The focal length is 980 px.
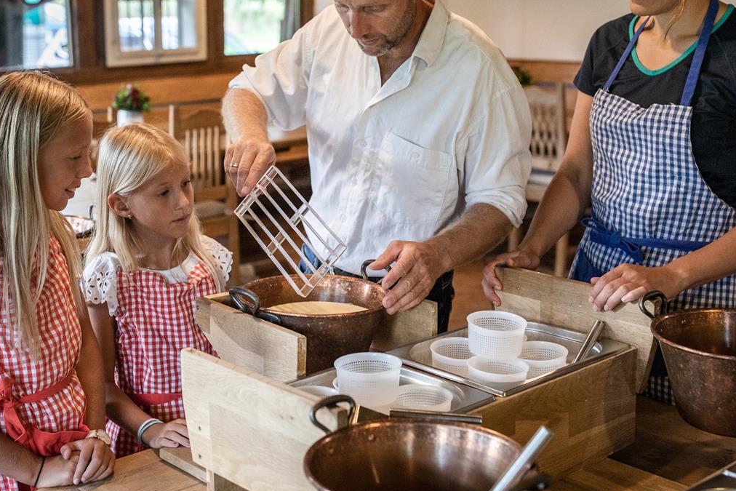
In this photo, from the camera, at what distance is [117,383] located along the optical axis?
6.09 feet

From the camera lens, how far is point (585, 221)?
1886 millimetres

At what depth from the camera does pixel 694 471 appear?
1.32 metres

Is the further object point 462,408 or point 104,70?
point 104,70

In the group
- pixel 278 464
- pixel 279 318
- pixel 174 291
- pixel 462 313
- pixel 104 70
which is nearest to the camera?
pixel 278 464

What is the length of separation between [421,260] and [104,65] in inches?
223

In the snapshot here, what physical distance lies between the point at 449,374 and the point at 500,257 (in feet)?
1.38

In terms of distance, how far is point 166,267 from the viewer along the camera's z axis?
1894 mm

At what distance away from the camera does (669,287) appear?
1.52m

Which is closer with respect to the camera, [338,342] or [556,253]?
[338,342]

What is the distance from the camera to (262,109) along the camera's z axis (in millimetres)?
2043

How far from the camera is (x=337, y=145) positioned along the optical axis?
201 centimetres

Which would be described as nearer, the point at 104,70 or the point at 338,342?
the point at 338,342

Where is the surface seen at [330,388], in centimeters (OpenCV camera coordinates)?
(-5, 18, 126)

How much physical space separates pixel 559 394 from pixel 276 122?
43.6 inches

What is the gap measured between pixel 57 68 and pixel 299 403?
234 inches

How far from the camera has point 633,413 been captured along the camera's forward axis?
4.66ft

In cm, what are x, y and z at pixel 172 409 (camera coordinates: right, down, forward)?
(-36, 30, 182)

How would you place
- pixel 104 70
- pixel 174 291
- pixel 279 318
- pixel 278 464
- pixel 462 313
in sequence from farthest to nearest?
1. pixel 104 70
2. pixel 462 313
3. pixel 174 291
4. pixel 279 318
5. pixel 278 464

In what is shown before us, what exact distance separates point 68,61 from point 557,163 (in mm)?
3313

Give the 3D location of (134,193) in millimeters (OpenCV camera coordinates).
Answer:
(-443, -98, 1851)

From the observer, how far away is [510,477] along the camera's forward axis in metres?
0.89

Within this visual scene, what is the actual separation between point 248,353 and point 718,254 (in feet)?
2.46
